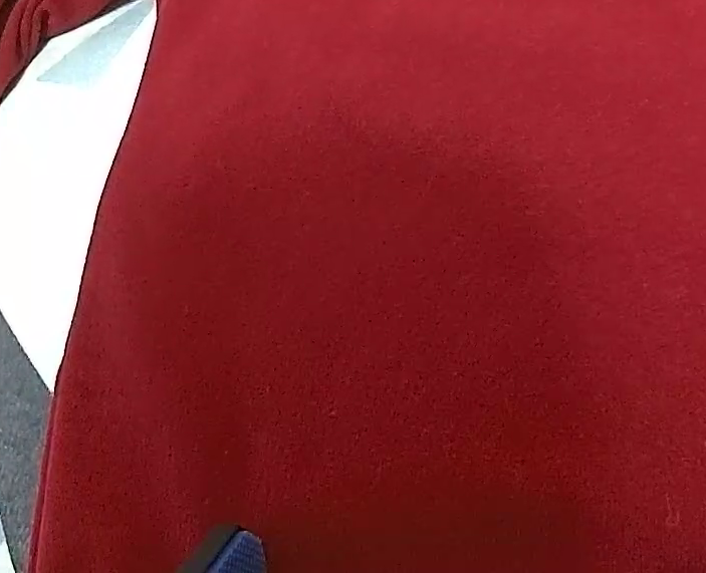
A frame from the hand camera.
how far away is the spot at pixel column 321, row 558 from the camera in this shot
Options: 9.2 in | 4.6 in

4.6 in

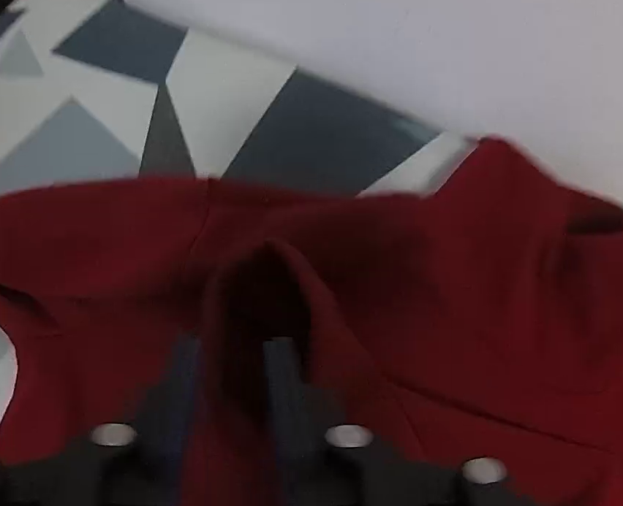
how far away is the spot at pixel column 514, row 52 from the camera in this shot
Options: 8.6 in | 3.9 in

8.6 in

